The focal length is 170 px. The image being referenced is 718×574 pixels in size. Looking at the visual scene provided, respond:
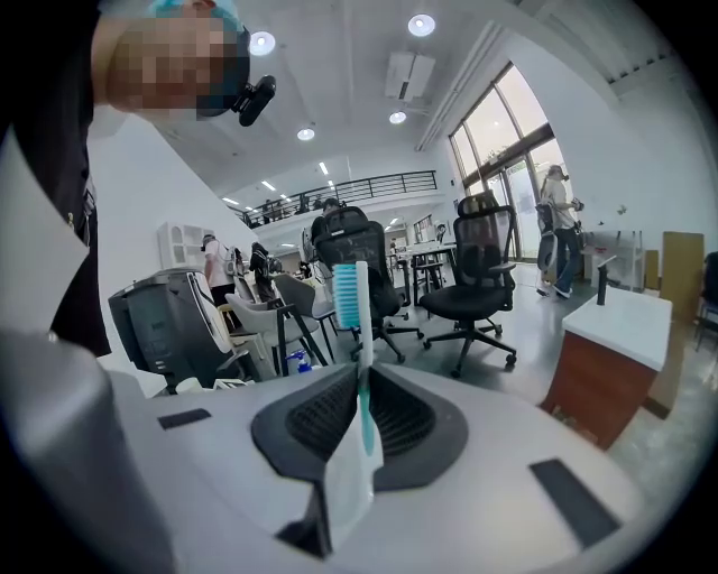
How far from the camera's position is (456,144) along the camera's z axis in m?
4.194

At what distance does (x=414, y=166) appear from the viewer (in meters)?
5.422

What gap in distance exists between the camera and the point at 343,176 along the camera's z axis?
5624mm

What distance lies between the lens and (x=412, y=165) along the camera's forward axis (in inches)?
212.85

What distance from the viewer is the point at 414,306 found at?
227.3cm

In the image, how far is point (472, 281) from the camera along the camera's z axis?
1216 mm

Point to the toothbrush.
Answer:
[365, 334]

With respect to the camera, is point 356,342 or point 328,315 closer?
point 328,315

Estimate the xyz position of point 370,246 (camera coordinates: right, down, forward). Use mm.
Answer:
(42, -232, 1032)

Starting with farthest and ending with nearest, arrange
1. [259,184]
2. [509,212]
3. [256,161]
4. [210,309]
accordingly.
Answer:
[259,184] > [256,161] > [210,309] > [509,212]

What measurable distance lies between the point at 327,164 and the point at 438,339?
6.559 metres

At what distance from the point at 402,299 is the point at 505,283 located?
0.702m

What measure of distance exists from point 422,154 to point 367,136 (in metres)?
2.119

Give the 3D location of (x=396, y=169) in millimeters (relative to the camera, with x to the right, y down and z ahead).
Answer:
(1198, -4184, 5488)

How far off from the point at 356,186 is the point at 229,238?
454.3 centimetres

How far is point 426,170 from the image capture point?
213.39 inches

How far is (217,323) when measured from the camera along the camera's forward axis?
1195 millimetres

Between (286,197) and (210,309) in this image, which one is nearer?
(210,309)
